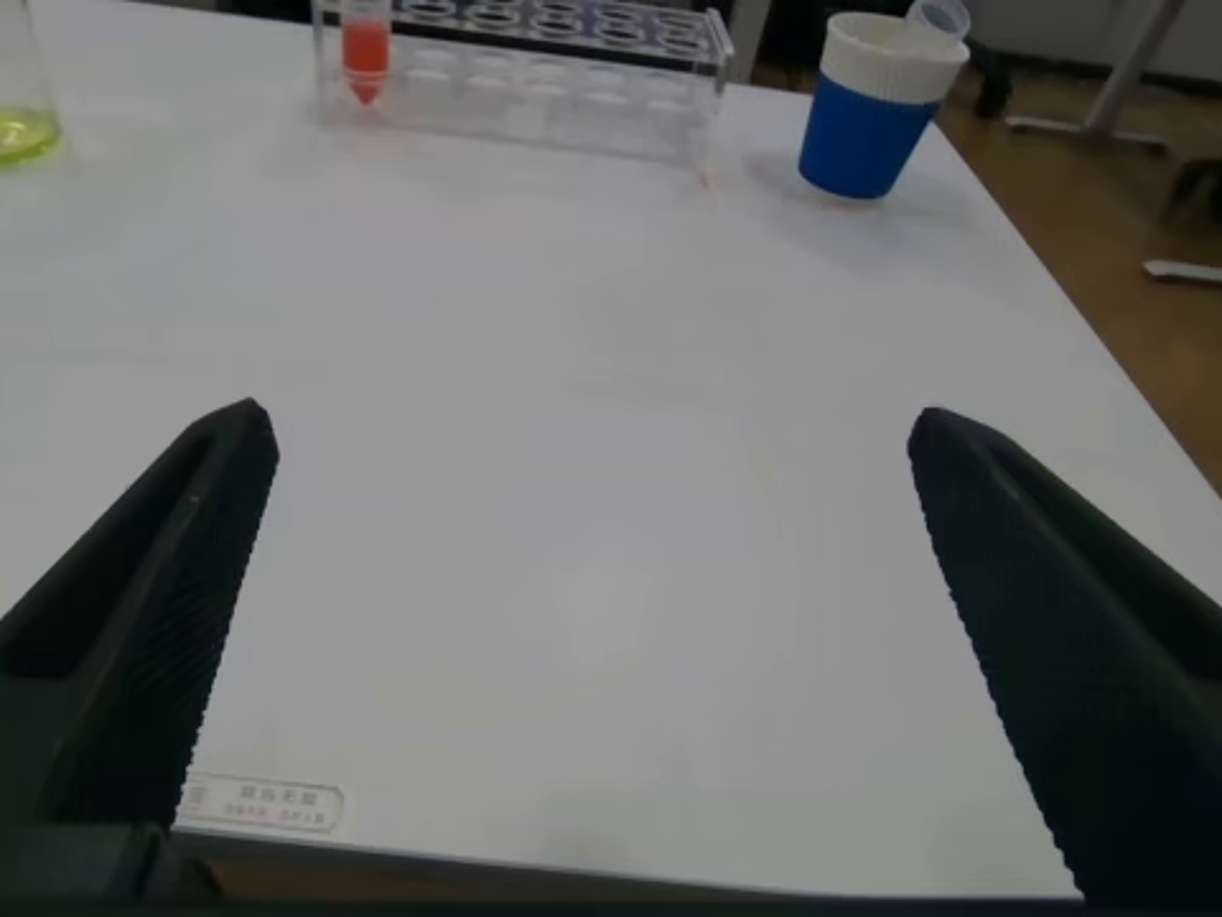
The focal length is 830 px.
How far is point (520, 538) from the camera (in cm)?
29.1
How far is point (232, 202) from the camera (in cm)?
42.7
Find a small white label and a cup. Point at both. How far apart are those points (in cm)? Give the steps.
Small white label: at (235, 801), depth ≈ 21.6 cm
Cup: at (884, 77), depth ≈ 44.5 cm
Offset across the image ≈ 40.2 cm
Depth offset = 44.5 - 21.6 = 22.9 cm
Straight-line distance = √(offset across the image² + depth offset²) = √(40.2² + 22.9²) = 46.3 cm
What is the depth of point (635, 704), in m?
0.25
